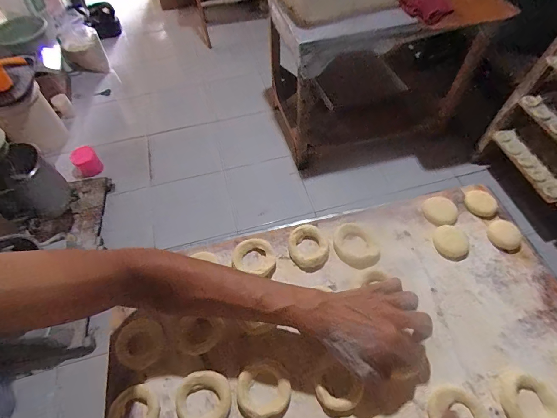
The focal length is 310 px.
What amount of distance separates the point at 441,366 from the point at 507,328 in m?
0.11

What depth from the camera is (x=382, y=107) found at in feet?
5.25

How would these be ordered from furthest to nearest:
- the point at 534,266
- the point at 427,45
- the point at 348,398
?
the point at 427,45, the point at 534,266, the point at 348,398

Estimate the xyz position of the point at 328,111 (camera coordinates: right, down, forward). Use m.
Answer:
(0.251, -0.490, 1.576)

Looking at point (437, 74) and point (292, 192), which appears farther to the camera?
point (292, 192)

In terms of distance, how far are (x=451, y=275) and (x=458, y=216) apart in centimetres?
10.0

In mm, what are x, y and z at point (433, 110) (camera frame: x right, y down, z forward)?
(818, -520, 1657)

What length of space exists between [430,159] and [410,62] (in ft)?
2.19

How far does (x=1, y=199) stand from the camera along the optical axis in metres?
1.20

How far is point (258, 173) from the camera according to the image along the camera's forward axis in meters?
1.77

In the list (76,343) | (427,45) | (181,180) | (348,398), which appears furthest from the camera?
(181,180)

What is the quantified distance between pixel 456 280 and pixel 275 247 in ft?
0.86

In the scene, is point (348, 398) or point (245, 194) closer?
point (348, 398)

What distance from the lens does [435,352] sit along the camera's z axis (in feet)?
1.30

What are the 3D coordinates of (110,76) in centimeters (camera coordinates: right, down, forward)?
(-103.5, -81.7, 193.4)

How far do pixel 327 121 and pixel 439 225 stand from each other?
123.0 cm

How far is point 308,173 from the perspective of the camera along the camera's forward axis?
1.76 meters

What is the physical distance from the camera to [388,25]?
1.15 meters

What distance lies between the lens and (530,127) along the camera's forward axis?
1450 mm

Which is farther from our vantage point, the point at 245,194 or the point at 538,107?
the point at 245,194

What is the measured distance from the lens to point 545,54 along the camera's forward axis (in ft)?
3.98

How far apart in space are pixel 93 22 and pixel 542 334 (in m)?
2.53

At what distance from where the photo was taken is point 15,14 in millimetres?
1555
